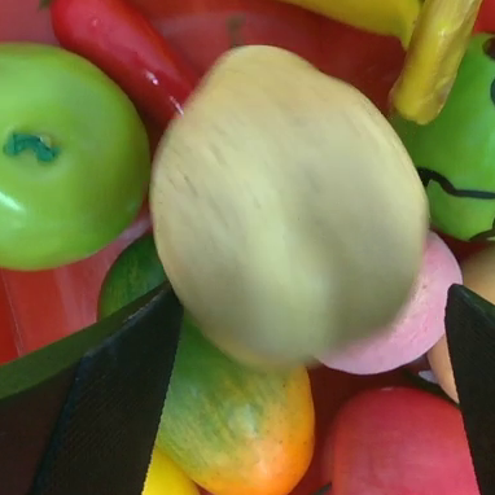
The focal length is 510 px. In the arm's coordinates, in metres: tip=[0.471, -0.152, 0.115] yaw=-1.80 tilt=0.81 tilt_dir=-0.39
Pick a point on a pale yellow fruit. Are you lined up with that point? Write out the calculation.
Pale yellow fruit: at (289, 209)
Where the gripper would land if lowered straight down: (313, 296)
Offset right in the image: about -0.011 m
Offset up in the image: about 0.026 m
Image right, in the arm's axes = (cos(yaw), sin(yaw)) = (cos(-1.80), sin(-1.80)) = (-0.227, -0.974)
Image up, in the arm's axes = (-sin(yaw), cos(yaw)) = (0.974, -0.227)
Move = offset right * image right + offset up * image up = -0.011 * (-0.227, -0.974) + 0.026 * (0.974, -0.227) = (0.028, 0.005) m
Goal = tip + move = (0.471, -0.152) + (0.028, 0.005) = (0.499, -0.147) m
Distance to move = sqrt(0.028^2 + 0.005^2) = 0.028 m
Lined up (within 0.02 m)? 0.028 >= 0.02, so no
